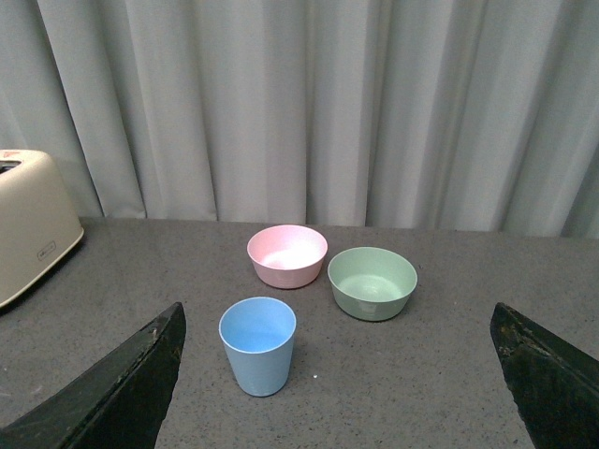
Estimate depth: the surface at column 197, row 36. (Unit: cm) 55.6 cm
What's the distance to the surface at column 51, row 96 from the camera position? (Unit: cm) 59.7 cm
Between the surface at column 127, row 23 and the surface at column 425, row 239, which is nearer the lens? the surface at column 127, row 23
